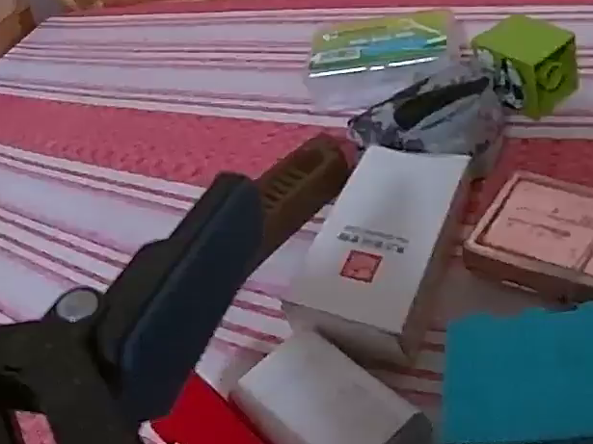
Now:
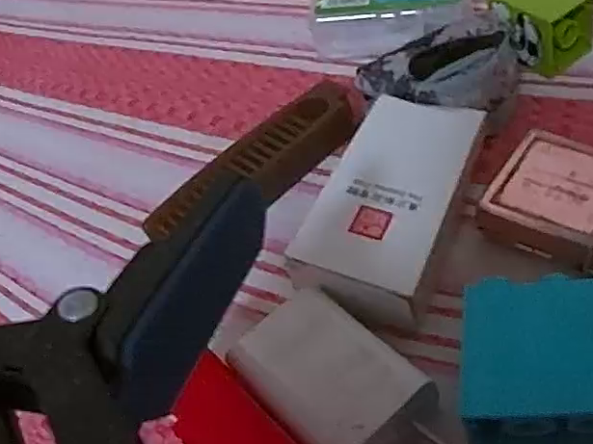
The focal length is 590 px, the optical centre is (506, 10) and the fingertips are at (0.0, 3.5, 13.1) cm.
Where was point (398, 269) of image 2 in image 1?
[387, 308]
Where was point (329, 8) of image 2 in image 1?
[322, 63]
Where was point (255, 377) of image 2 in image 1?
[254, 412]
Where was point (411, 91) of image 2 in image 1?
[398, 140]
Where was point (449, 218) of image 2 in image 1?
[436, 259]
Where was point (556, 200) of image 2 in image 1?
[539, 237]
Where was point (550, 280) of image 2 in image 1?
[530, 314]
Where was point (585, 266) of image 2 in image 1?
[568, 299]
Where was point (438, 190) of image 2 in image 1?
[424, 232]
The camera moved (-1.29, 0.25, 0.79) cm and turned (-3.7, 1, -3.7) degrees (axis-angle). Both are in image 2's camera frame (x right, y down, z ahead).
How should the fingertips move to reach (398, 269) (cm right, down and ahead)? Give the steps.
Same point in image 1: (387, 308)
Lens distortion: too large to triangulate
Depth ≈ 15.1 cm
Right of the camera ≈ -3.0 cm
Down from the camera ≈ 7.2 cm
Offset = (right, down, depth) − fingertips = (-3.0, 7.2, 15.1) − (0.0, 3.5, 13.1) = (-3.0, 3.7, 2.0) cm
Between the fingers? no
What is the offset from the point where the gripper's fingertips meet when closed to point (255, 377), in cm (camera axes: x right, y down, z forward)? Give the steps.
Same point in image 1: (254, 412)
Lens distortion: too large to triangulate
Depth ≈ 12.3 cm
Right of the camera ≈ -6.6 cm
Down from the camera ≈ 9.7 cm
Offset = (right, down, depth) − fingertips = (-6.6, 9.7, 12.3) − (0.0, 3.5, 13.1) = (-6.6, 6.2, -0.8) cm
Between the fingers? no
